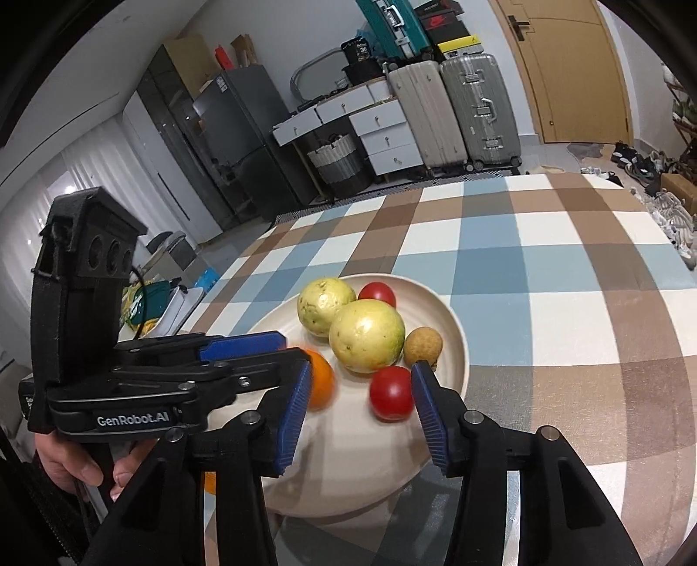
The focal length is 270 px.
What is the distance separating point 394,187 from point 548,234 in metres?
1.708

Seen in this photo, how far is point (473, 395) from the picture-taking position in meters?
0.149

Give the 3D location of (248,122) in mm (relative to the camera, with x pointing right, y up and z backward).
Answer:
(-906, 1434, -1643)

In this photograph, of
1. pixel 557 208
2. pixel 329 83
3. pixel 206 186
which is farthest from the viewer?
pixel 206 186

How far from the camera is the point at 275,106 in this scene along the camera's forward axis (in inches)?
70.06

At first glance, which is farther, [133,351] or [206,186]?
[206,186]

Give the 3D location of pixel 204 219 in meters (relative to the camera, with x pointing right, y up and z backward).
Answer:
(-2.005, 1.047, -2.883)

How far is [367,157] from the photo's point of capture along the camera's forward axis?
74.40 inches

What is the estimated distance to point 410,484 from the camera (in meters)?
0.124

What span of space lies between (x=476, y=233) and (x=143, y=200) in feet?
12.719

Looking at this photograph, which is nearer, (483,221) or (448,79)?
(483,221)

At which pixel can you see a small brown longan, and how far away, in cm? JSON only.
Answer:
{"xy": [422, 346], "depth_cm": 16.2}

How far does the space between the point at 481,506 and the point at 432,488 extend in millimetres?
93

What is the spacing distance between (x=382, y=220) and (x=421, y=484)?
0.335 metres

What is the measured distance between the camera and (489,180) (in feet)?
1.123

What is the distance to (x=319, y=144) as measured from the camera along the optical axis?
75.05 inches

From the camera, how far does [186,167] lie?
2350mm

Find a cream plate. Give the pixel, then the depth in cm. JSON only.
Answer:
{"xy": [453, 322], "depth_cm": 16.5}

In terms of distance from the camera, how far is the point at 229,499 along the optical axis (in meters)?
0.045
